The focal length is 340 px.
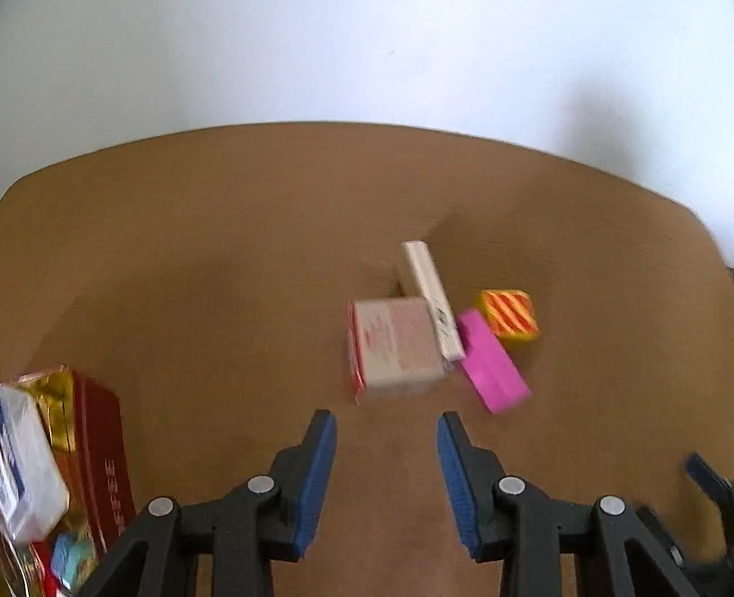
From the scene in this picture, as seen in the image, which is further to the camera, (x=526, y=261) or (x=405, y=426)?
(x=526, y=261)

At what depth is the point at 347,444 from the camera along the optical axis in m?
0.187

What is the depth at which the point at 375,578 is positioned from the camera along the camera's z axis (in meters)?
0.148

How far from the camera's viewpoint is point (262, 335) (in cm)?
21.7

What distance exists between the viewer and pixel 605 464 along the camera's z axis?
0.184 meters

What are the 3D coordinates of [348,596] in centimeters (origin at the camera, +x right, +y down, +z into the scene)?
(-1.3, 16.7, 14.1)

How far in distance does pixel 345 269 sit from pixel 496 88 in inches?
10.22

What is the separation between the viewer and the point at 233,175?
29.1 cm

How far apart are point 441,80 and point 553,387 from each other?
12.09 inches

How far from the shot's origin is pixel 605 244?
0.942 feet

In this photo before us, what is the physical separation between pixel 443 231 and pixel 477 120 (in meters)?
0.174

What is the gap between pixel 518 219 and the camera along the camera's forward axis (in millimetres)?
287

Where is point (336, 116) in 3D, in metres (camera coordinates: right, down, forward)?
(-0.036, -0.201, 0.342)

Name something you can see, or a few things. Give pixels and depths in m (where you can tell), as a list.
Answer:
- clear plastic case [20, 467]
- brown table [168, 277]: 0.235 m

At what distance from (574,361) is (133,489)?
0.323m

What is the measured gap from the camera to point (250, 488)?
71 millimetres

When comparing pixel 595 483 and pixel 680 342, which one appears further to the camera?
pixel 680 342

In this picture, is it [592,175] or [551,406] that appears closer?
[551,406]
